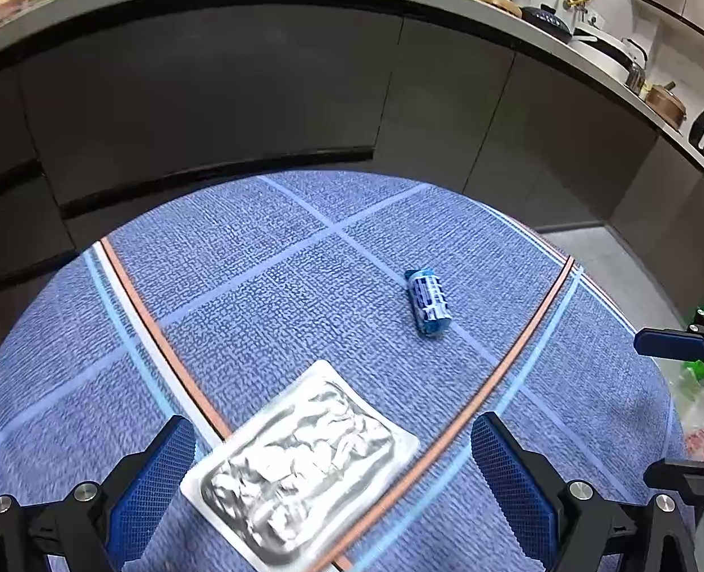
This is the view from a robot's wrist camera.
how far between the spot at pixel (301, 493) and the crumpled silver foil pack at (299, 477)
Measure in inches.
0.3 inches.
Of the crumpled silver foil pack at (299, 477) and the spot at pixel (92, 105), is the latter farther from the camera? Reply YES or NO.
YES.
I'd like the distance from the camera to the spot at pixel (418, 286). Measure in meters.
0.216 meters.
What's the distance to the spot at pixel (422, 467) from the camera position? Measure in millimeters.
155 millimeters.
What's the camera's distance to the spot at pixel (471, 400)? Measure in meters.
0.185 meters.
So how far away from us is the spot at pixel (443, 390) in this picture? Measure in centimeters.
18.7 centimeters.
